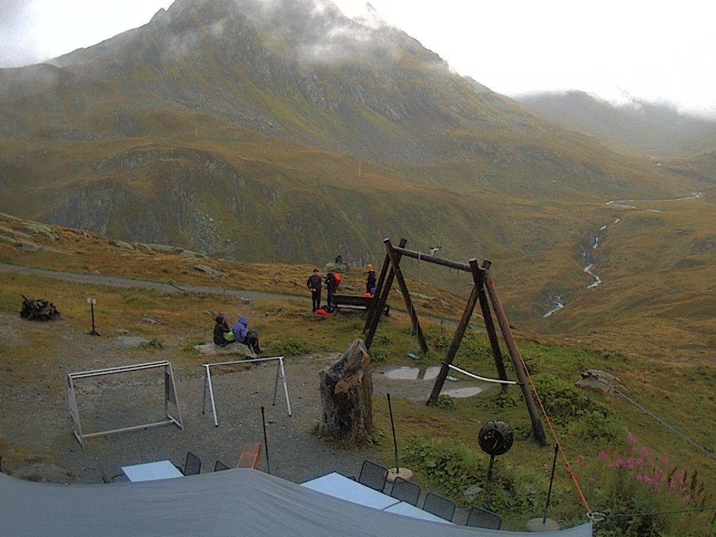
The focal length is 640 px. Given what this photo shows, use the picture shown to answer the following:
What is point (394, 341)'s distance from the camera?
1093 inches

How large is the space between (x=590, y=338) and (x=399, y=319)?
36690mm

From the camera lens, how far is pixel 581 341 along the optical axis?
50966 millimetres

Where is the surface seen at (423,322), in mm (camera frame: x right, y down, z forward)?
(3479, 2864, 33591)

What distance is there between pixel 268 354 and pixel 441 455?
11.0 metres

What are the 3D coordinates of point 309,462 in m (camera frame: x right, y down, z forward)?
(-1.16, 4.76, 15.92)

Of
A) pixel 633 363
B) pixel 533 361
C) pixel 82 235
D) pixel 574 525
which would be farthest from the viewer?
pixel 82 235

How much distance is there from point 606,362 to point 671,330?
46.7 m

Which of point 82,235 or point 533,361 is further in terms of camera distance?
point 82,235

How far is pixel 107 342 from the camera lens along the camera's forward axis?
25.9 metres

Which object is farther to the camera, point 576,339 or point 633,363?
point 576,339

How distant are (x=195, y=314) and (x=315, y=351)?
30.5 feet

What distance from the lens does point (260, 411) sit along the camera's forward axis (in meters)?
19.4

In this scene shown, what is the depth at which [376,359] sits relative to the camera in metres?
25.6

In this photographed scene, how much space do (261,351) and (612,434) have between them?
13.3 meters

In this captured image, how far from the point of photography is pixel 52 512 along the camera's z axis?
935 centimetres

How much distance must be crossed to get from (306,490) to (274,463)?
731 cm

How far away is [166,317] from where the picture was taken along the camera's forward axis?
3149 cm

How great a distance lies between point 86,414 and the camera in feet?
61.3

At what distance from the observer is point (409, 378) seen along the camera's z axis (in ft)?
78.5

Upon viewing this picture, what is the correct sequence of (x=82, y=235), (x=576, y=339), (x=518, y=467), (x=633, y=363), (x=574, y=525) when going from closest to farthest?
(x=574, y=525) < (x=518, y=467) < (x=633, y=363) < (x=576, y=339) < (x=82, y=235)

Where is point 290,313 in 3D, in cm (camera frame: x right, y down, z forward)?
(-333, 226, 3253)

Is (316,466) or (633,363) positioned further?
(633,363)
